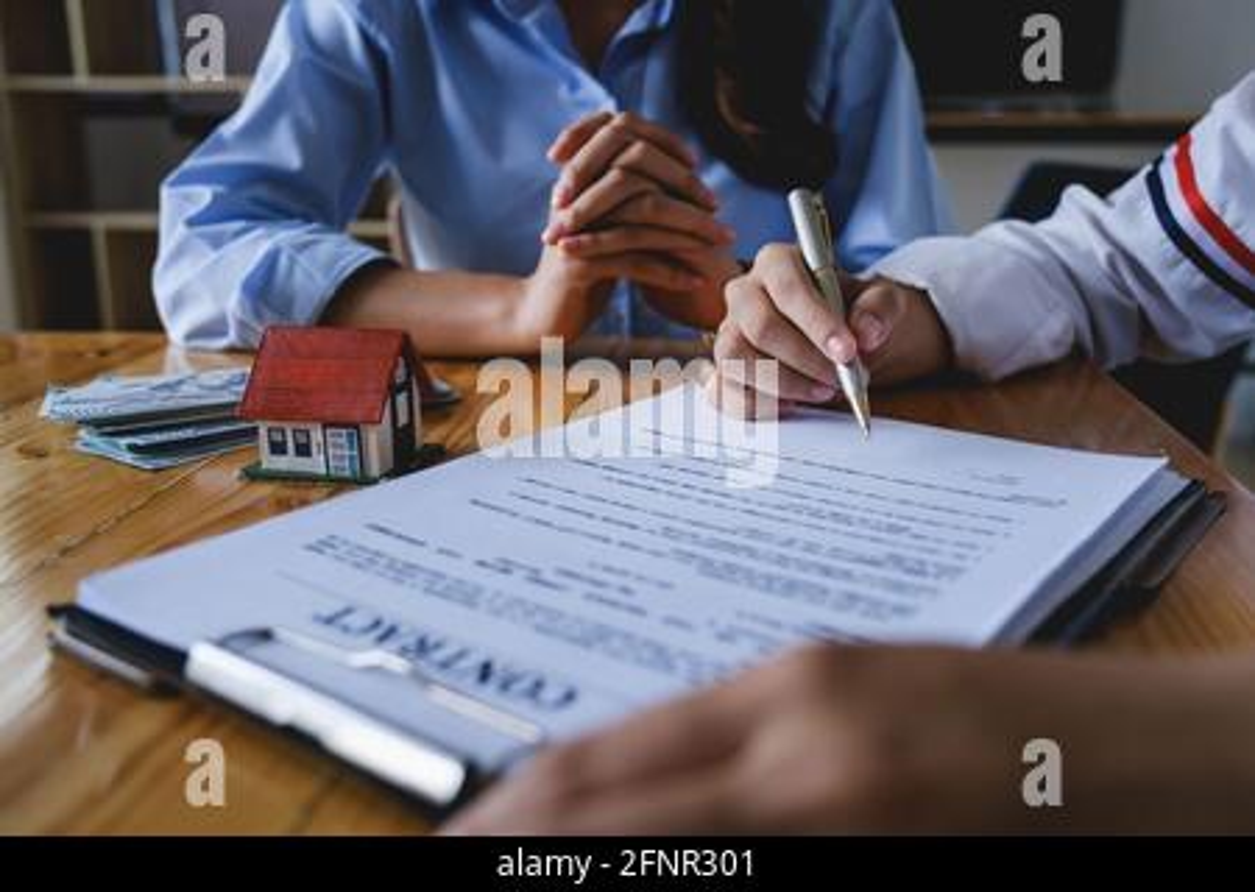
the contract document longest visible dimension: 0.339 m.
range to the miniature house model: 0.617 m.
width across the miniature house model: 0.064 m.
the clipboard @ x=436, y=759 overall length: 0.316 m.
estimated depth of the silver pen @ x=829, y=288: 0.698 m.
